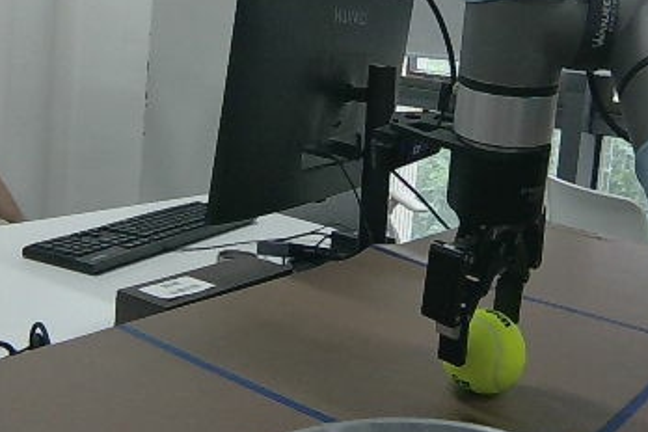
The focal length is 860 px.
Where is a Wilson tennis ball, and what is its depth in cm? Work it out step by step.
Location: (494, 365)
Edge pixels: (470, 389), (511, 321)
Size in the image = sqrt((511 - 470)^2 + (389 - 321)^2) = 79 px
True size: about 6.3 cm
Distance = focal length * true size / size in the image = 860 * 6.3 / 79 = 68.6 cm
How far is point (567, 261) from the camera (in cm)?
111.9
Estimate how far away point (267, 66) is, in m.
1.065
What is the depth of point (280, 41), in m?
1.081
